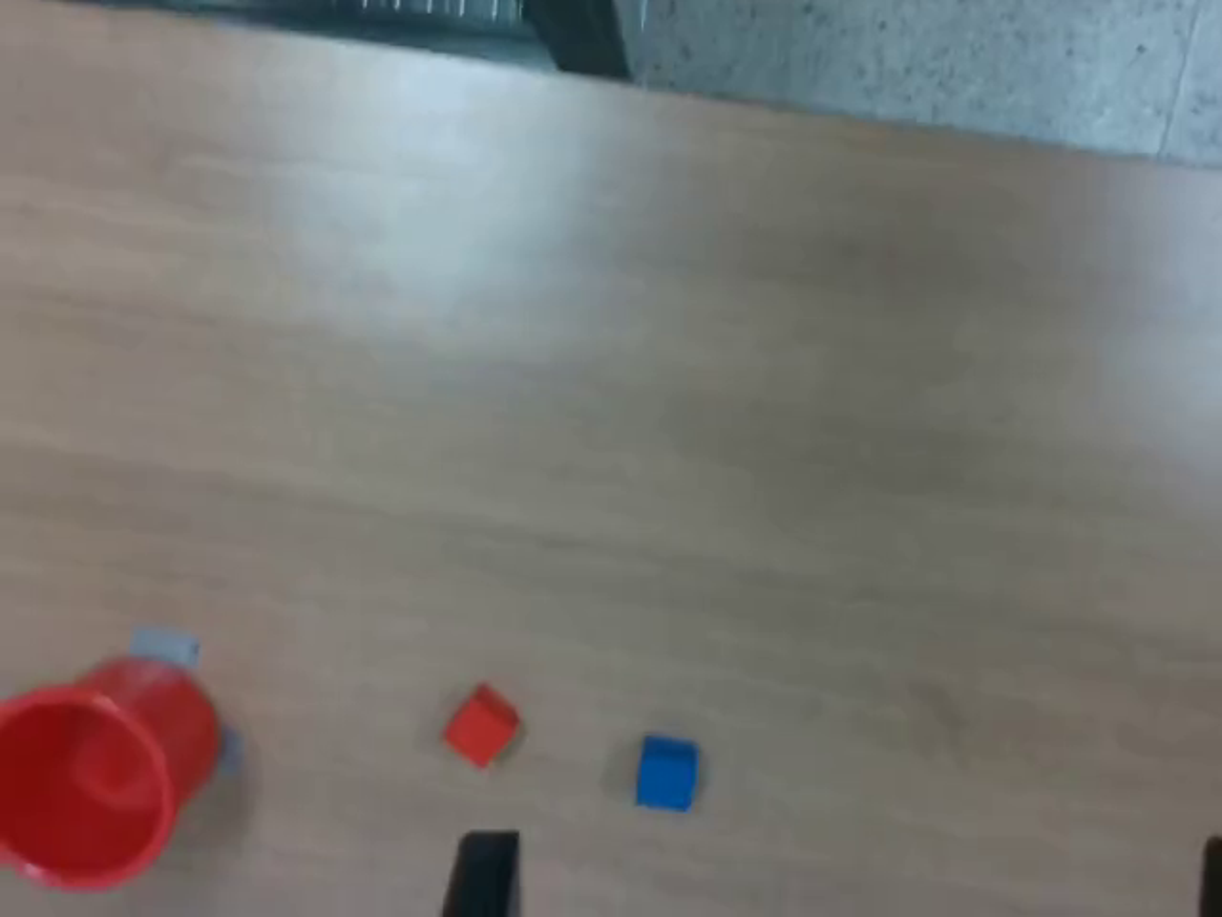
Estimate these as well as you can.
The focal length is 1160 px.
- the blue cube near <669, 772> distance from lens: 0.547m
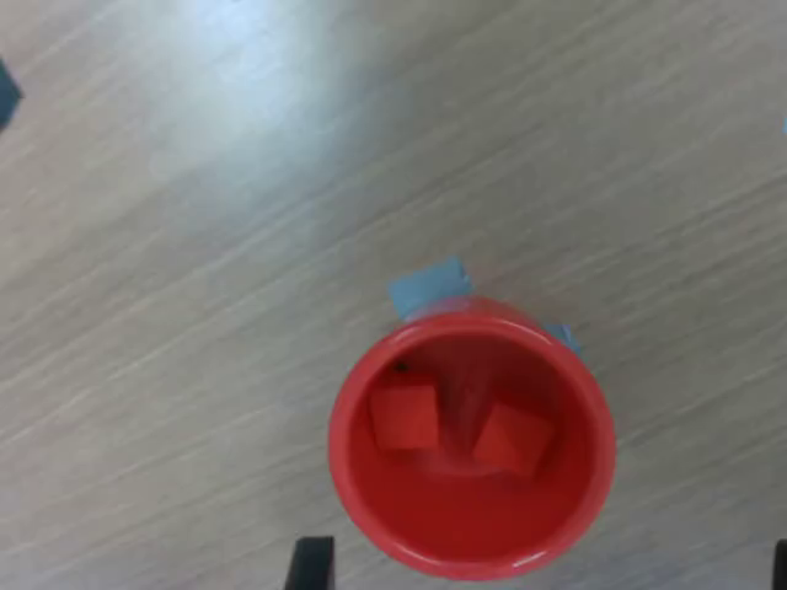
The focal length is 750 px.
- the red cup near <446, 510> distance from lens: 0.299m
